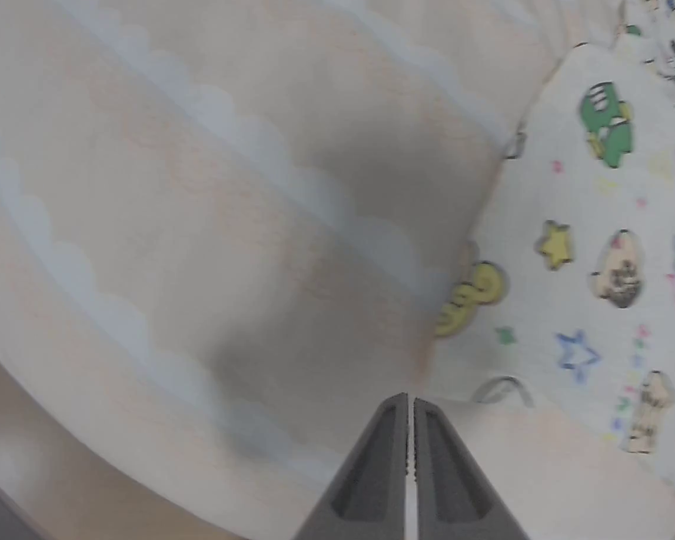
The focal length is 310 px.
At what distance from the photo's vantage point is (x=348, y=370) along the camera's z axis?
0.107 m

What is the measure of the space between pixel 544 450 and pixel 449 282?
0.099 m

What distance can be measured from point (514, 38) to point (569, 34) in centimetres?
5.5

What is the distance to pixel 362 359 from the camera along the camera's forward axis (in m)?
0.107

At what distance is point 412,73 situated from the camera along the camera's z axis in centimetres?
11.2

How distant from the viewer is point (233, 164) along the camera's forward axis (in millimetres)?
106

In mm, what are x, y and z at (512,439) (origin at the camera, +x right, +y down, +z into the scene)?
(72, 77, 110)

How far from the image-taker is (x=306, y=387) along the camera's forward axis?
0.347 feet

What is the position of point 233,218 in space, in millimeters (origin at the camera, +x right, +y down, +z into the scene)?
(-37, -17, 106)

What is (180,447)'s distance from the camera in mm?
105

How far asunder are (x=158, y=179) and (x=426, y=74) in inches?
4.56

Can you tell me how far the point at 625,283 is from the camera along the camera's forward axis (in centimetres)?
11.3

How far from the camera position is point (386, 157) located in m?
0.109

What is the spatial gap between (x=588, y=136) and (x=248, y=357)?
0.185 metres

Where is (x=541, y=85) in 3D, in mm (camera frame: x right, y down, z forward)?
(100, -95, 115)

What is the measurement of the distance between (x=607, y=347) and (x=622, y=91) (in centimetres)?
14.5

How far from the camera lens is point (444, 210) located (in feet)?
0.361

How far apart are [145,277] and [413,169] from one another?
0.106m
